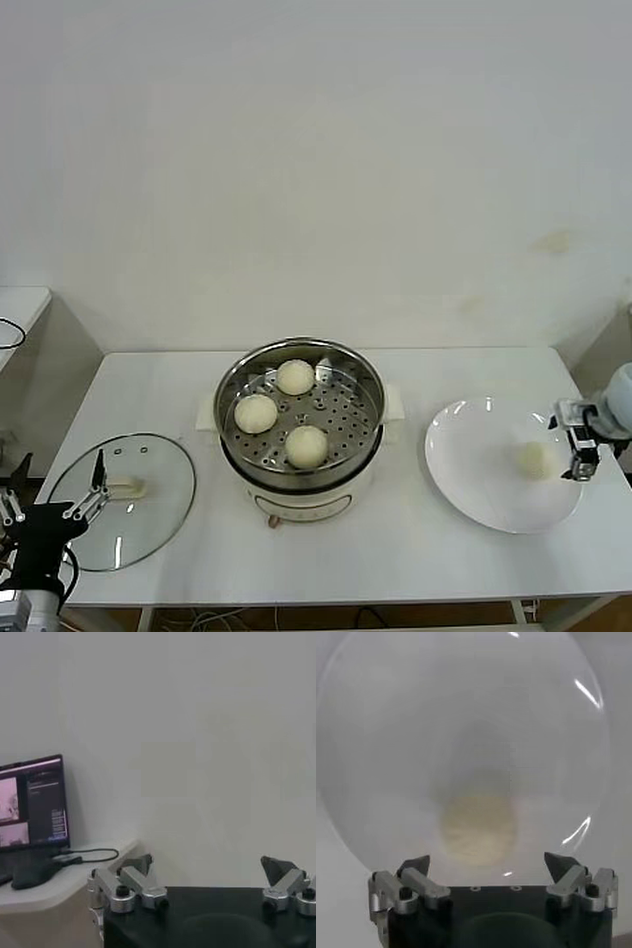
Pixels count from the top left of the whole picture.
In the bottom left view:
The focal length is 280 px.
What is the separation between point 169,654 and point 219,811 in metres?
0.427

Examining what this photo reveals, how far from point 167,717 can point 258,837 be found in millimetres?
389

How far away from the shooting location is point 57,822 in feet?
2.731

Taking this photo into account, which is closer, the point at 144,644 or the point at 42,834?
the point at 144,644

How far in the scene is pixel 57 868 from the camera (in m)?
0.614

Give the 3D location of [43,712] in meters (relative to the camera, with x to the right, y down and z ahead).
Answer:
(-0.332, -0.228, 0.883)

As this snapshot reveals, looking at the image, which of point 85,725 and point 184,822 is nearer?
point 184,822

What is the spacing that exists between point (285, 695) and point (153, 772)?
38.3cm

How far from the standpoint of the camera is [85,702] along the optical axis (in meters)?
0.833

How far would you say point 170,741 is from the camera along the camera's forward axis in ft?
2.458

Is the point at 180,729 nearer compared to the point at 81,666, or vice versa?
the point at 180,729

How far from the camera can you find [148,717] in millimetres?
769

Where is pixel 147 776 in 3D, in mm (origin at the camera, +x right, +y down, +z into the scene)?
(-26, -38, 775)

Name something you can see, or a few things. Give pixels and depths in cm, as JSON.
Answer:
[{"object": "laptop", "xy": [11, 804], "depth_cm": 89.0}]

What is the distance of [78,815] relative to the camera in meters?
0.850

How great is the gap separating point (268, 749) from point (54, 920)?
2.572ft

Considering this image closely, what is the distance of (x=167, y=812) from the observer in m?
0.757

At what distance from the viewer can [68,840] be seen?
81.7 cm
